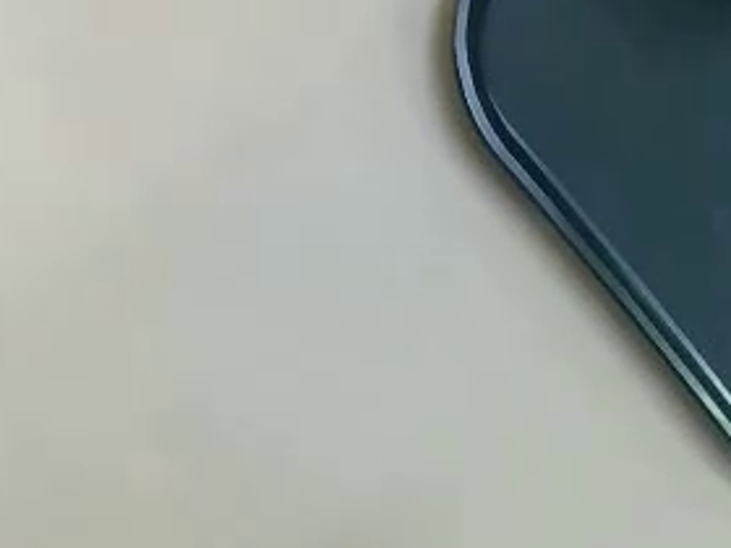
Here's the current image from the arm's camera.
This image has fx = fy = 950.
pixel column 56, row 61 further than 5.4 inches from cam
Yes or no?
Yes.
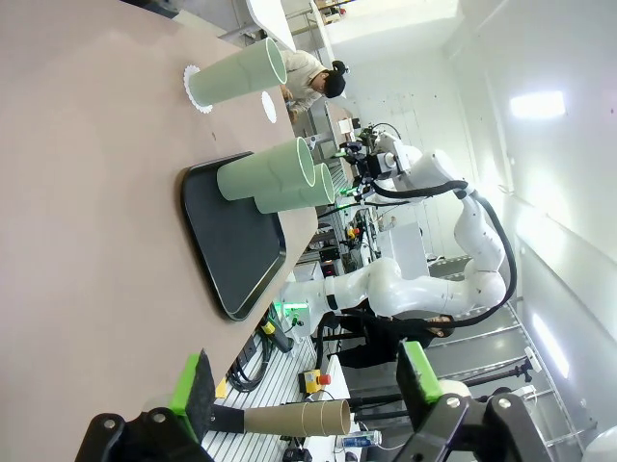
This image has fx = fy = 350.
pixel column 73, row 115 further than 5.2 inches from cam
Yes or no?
Yes.
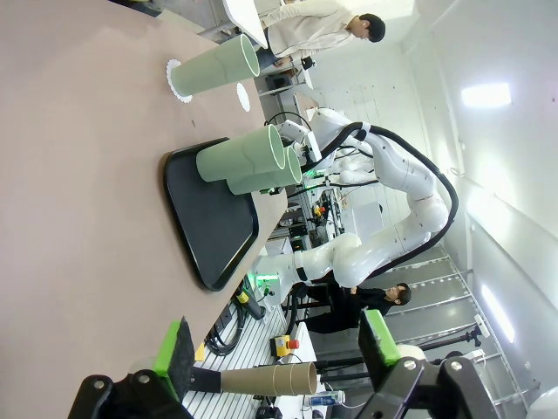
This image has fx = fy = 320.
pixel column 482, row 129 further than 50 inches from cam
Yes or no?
Yes.
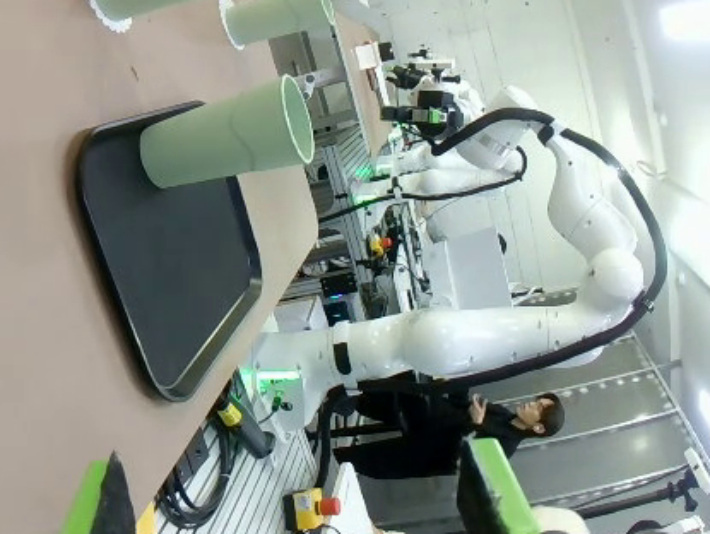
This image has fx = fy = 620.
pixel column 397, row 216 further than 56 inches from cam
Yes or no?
Yes.
